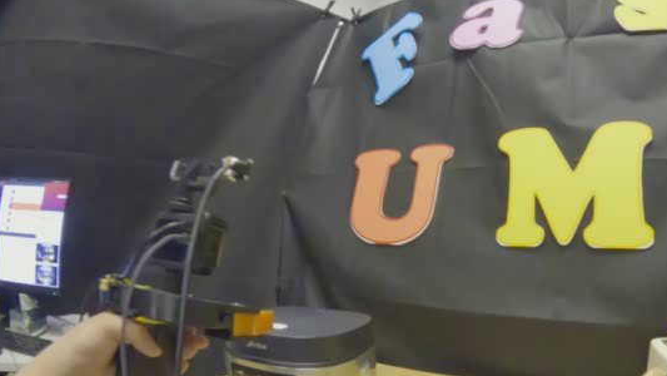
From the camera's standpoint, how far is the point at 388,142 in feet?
3.980

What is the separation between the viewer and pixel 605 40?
0.807 m

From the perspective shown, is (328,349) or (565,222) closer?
(328,349)

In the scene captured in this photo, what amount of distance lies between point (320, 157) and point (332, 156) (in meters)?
0.049

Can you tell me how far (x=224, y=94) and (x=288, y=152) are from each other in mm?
350

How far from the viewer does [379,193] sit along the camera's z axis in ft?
3.843

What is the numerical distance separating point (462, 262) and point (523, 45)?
2.206 ft

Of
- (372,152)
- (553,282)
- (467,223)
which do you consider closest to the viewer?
(553,282)

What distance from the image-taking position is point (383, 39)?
1.403 metres

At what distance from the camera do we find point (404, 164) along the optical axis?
3.719ft

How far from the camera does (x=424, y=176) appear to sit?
3.511 ft

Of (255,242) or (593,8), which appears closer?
(593,8)

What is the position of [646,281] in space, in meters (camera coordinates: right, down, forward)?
(0.584, 0.181, 0.594)

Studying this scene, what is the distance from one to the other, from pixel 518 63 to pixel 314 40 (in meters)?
0.920

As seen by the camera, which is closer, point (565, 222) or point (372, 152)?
point (565, 222)

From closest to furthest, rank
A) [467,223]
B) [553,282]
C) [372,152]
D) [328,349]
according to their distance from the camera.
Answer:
[328,349], [553,282], [467,223], [372,152]

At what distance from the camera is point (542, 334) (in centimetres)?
72.0

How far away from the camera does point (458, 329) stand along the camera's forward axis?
0.865m

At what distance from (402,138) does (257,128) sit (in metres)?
0.533

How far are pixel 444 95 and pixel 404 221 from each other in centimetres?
41.2

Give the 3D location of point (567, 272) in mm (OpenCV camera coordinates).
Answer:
(471, 186, 719)

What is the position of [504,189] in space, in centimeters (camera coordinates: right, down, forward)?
(38.8, -0.3, 88.7)

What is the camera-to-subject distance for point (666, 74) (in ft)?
2.210
